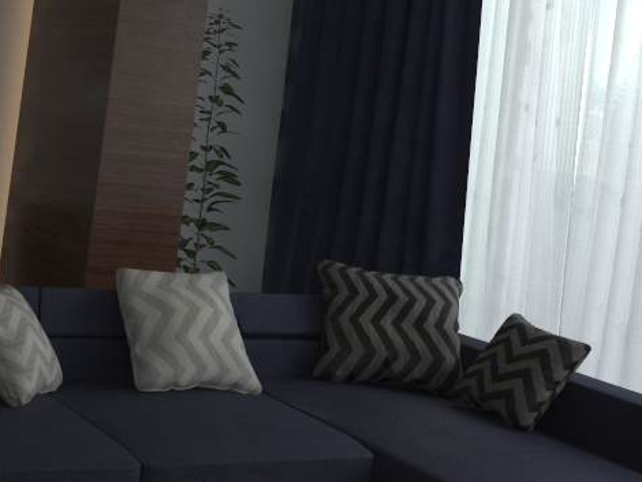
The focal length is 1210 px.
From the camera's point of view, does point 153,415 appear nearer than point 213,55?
Yes

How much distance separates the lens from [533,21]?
564 centimetres

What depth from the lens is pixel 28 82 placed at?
240 inches

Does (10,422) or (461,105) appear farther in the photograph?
(461,105)

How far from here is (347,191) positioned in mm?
6493

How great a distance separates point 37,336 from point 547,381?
5.83ft

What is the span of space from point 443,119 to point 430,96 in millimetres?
176

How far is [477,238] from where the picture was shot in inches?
231

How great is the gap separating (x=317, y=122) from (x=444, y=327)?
7.12ft

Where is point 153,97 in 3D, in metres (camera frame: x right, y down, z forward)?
(-0.76, -0.64, 5.44)

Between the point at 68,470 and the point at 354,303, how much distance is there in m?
1.76

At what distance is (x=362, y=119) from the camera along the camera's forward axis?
254 inches

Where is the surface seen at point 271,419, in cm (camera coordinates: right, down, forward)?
(-17, 58, 412)

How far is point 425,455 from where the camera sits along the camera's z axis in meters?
3.99

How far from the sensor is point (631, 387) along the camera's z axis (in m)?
5.14

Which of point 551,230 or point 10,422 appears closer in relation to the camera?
point 10,422

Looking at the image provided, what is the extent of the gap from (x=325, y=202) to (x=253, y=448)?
2.99 metres

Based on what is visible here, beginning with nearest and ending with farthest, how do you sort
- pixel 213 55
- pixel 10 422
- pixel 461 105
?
pixel 10 422
pixel 461 105
pixel 213 55

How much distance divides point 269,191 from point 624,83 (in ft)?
8.36

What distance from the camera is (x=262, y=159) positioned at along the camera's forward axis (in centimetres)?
707

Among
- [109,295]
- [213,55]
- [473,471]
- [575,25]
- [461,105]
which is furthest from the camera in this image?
[213,55]

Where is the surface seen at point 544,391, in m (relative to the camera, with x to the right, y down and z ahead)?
(0.76, 0.50, 4.45)

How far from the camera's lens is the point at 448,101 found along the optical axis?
5937 millimetres
